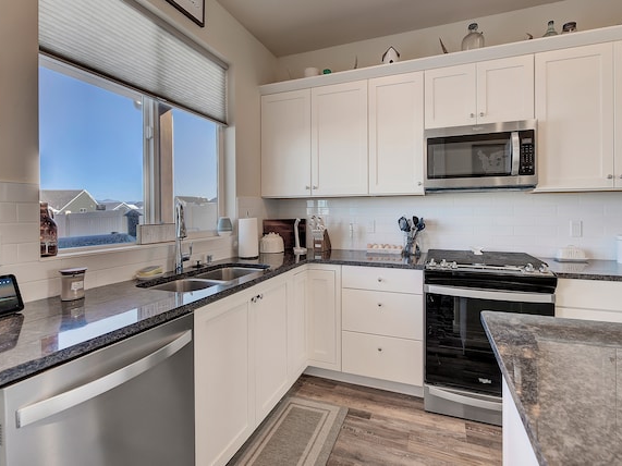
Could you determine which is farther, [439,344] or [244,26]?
[244,26]

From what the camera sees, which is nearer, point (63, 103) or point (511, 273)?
point (63, 103)

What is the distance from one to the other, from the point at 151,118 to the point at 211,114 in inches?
21.3

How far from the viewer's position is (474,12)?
8.43 ft

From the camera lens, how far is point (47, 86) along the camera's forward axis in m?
1.53

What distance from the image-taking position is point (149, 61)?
6.44 ft

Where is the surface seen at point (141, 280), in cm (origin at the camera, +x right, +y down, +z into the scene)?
(-90, 25, 179)

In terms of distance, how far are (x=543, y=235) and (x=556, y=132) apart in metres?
0.77

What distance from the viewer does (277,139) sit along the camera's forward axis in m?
3.00

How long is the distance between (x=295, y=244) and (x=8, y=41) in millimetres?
2176

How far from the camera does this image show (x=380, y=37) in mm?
2947

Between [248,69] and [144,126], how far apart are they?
120 centimetres

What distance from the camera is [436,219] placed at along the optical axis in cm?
280

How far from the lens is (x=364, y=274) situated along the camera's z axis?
2422 mm

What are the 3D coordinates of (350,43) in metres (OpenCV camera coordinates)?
(0.36, -1.73, 3.05)

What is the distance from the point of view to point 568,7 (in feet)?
7.97

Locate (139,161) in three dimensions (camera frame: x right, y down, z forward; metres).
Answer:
(-1.02, -0.43, 2.02)

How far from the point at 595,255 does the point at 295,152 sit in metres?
2.41

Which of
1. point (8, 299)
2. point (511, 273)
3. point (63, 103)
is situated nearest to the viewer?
point (8, 299)

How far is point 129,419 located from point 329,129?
2.38 m

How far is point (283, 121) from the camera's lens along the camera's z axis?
2.96 meters

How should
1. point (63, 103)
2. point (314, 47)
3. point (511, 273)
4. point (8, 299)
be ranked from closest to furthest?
1. point (8, 299)
2. point (63, 103)
3. point (511, 273)
4. point (314, 47)

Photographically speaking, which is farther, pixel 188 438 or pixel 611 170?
pixel 611 170
